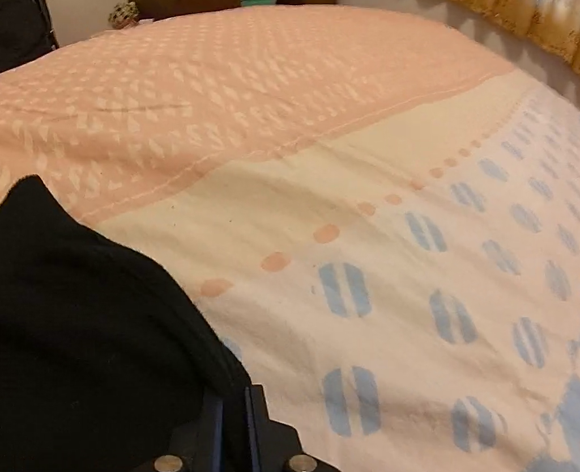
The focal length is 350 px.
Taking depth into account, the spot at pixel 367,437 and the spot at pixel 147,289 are 0.126 m apart.
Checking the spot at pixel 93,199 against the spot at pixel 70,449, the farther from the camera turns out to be the spot at pixel 93,199.
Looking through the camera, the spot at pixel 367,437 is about 0.142 m away.
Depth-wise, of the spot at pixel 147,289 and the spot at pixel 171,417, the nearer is the spot at pixel 171,417.
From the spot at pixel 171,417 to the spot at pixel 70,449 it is 0.047 m.
